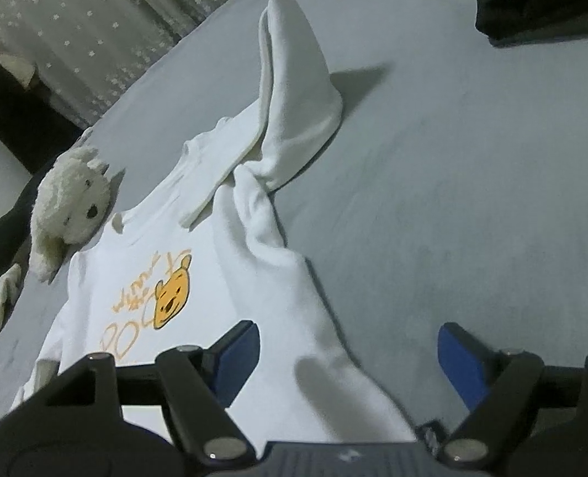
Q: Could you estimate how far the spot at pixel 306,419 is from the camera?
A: about 0.162 m
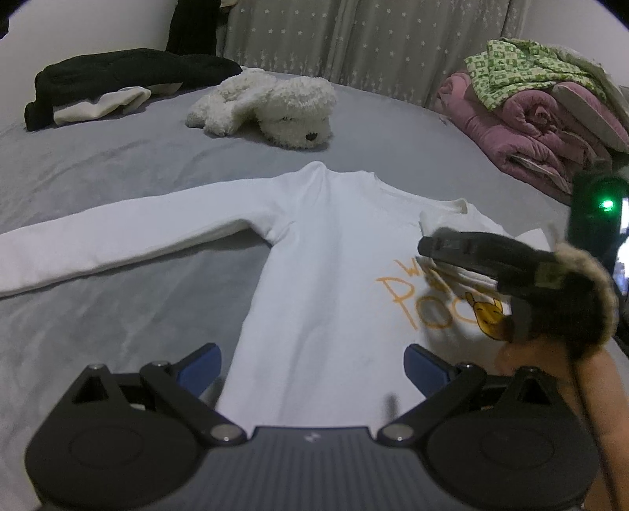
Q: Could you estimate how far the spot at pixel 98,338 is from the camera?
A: about 0.147 m
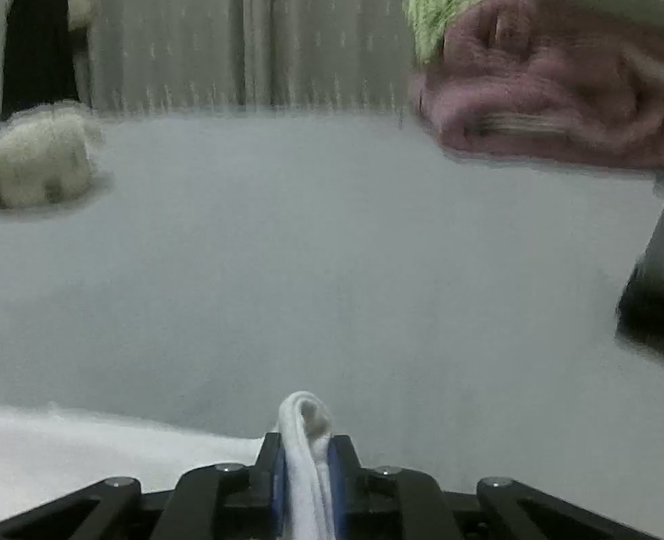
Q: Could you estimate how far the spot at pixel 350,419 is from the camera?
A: about 0.194 m
